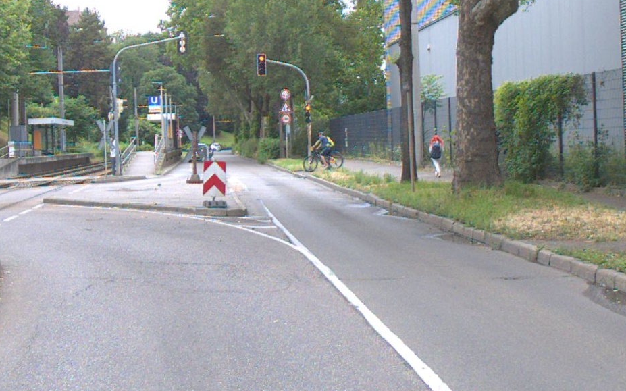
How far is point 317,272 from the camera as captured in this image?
43.5ft

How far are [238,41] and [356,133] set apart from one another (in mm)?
9812

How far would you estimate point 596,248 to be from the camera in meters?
14.6

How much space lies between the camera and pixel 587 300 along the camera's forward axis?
11.5 metres

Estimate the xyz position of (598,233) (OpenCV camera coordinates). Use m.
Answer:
(4.04, 0.51, 15.93)

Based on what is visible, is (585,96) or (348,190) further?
(348,190)

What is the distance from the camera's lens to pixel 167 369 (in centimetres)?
744

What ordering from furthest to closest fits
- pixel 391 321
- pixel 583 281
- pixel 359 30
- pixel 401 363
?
1. pixel 359 30
2. pixel 583 281
3. pixel 391 321
4. pixel 401 363

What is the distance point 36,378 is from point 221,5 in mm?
72288

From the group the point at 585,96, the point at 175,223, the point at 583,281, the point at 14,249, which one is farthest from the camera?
the point at 585,96

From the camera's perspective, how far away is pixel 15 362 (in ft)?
24.5

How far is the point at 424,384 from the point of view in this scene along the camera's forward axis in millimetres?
7198

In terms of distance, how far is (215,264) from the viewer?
14.0 metres

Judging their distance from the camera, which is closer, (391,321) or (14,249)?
(391,321)

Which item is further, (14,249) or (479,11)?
(479,11)

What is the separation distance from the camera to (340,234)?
19.2m

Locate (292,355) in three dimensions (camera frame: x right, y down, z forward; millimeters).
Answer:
(-156, 1108, 8026)

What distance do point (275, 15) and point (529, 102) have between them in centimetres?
4006

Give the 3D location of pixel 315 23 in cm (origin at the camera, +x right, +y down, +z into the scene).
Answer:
(14, -1072, 7098)

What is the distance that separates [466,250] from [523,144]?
599 inches

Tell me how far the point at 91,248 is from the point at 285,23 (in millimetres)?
53707

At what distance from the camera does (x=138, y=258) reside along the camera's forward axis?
1434 cm

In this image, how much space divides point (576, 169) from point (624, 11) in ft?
20.7
